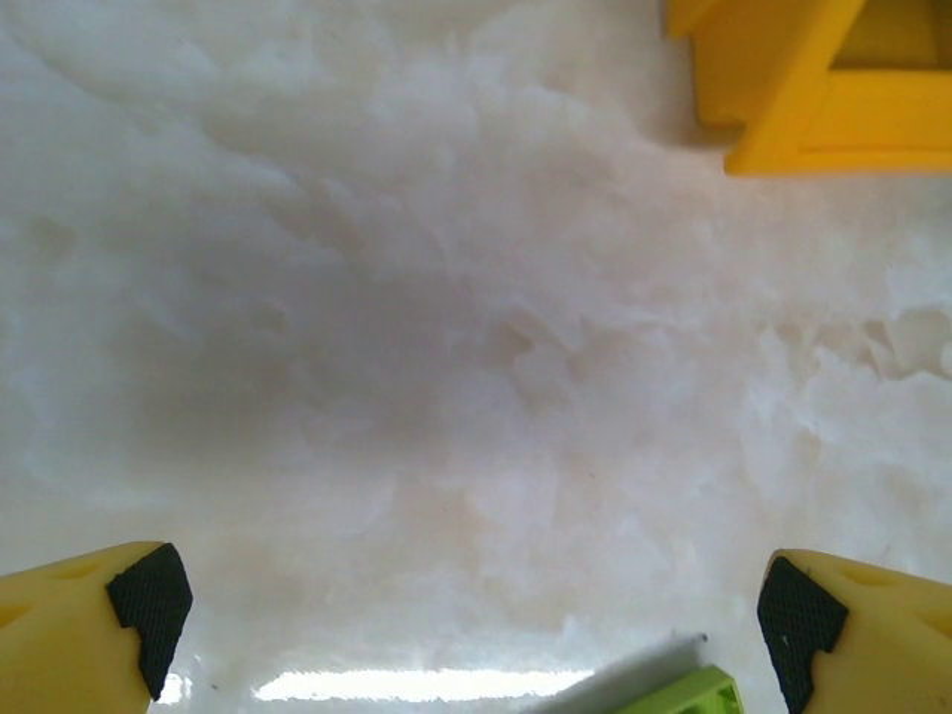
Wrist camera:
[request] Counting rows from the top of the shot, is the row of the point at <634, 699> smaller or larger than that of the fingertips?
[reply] larger
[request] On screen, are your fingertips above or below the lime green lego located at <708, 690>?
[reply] above
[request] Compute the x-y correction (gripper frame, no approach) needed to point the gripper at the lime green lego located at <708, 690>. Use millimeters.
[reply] 69 mm to the right, 87 mm down
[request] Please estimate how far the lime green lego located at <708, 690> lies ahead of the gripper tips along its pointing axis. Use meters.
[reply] 0.040 m
